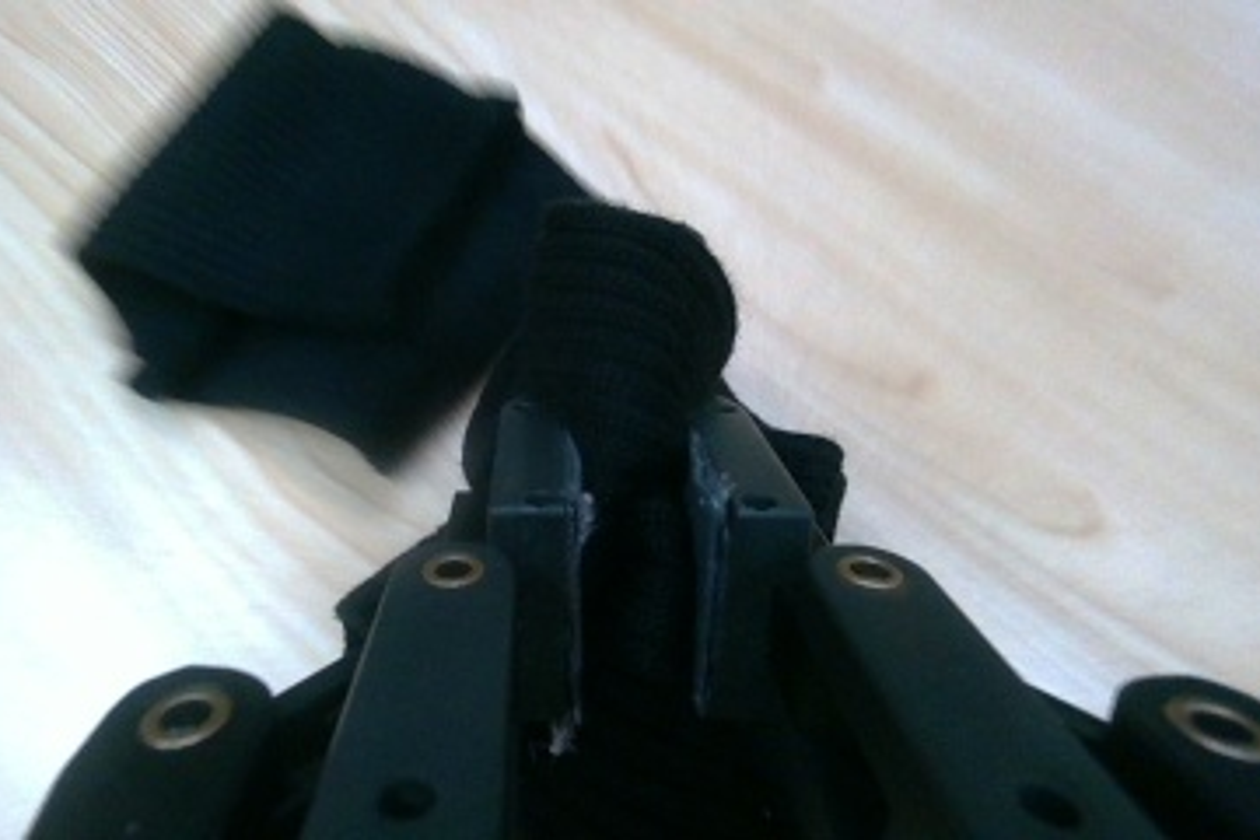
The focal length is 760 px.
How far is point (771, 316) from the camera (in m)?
0.175
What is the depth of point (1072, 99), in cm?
20.7
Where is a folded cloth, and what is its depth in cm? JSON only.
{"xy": [306, 246], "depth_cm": 15.2}
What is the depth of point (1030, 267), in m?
0.182
